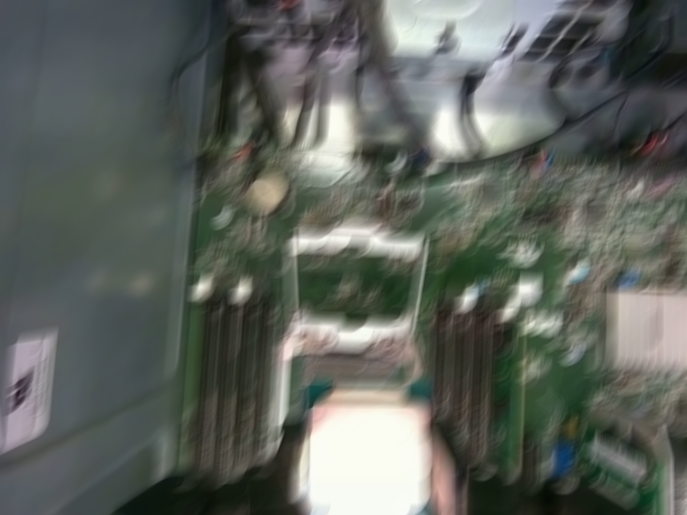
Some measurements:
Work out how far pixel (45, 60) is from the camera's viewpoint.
4.7 inches
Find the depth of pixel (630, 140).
9.4 inches
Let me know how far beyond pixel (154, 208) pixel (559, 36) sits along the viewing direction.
1.3 inches
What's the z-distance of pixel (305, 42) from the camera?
9.8 inches
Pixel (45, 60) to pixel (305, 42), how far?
6.3 inches
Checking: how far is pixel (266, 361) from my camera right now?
9.0 inches
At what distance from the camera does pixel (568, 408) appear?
8.9 inches
